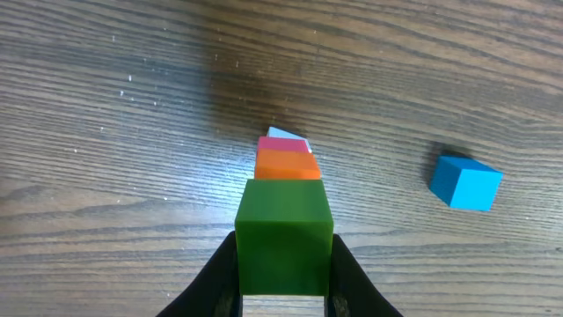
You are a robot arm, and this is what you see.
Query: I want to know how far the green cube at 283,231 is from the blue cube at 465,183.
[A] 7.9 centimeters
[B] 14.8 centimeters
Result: B
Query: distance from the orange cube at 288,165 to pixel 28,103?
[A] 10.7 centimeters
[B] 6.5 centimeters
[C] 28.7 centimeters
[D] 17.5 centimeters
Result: D
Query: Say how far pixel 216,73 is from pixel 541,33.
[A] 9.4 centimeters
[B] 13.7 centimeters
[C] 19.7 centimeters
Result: C
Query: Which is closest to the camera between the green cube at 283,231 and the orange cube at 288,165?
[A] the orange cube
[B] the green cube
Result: B
